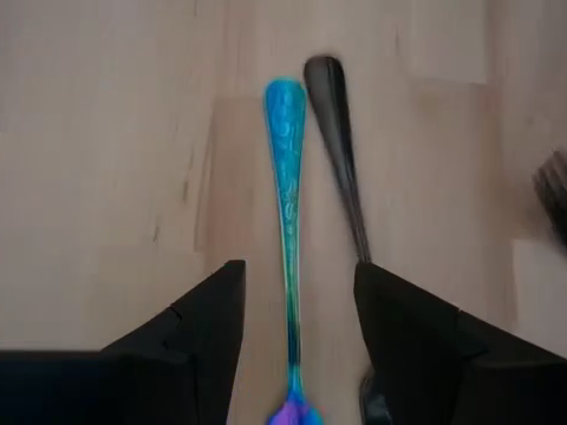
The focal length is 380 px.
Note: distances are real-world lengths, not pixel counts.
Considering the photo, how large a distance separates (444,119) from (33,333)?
0.20 meters

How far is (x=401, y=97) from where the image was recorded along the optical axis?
182mm

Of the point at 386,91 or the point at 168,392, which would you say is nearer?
the point at 168,392

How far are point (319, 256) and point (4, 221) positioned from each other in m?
0.13

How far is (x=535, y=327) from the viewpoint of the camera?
0.554 feet

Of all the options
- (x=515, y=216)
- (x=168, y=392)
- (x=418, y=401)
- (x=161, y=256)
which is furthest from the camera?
(x=515, y=216)

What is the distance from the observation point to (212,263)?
0.16m

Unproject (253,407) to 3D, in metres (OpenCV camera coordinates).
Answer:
(-0.012, 0.077, 0.149)

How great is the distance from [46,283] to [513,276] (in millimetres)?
198

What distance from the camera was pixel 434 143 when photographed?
7.07 inches

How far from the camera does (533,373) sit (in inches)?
1.80

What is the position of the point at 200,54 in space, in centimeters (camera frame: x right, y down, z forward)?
(-3.8, -7.2, 17.4)

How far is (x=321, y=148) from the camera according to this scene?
173 mm

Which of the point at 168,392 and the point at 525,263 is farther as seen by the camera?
the point at 525,263

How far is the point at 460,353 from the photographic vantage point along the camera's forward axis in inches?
2.36

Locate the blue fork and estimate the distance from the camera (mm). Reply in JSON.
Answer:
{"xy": [287, 213], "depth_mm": 163}

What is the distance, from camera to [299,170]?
167 millimetres

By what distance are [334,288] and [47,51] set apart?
16.4 centimetres

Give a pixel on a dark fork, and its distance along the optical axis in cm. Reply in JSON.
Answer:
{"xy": [340, 141], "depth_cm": 17.3}
